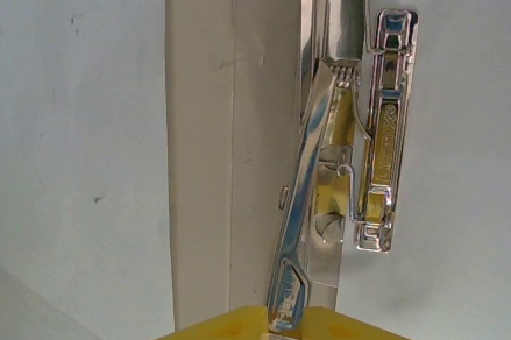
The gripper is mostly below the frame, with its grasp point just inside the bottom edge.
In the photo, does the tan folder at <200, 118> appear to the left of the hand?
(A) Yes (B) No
A
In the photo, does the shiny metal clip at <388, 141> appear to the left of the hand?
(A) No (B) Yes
A
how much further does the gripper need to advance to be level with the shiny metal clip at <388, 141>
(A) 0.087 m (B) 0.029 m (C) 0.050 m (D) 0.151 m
C
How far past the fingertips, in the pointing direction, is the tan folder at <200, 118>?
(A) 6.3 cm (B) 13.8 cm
A
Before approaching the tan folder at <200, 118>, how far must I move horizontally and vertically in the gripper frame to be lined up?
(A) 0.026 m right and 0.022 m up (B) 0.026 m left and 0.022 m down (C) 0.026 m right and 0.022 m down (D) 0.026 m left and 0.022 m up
D
